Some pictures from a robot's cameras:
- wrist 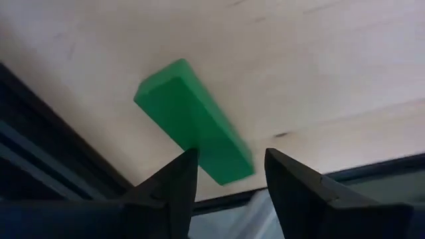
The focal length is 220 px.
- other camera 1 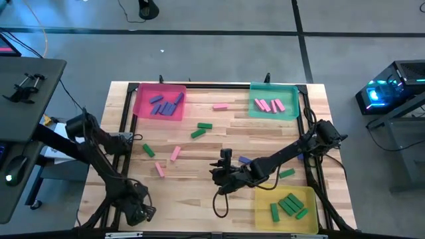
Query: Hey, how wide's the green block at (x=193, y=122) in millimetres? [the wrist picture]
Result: Best guess: 29mm.
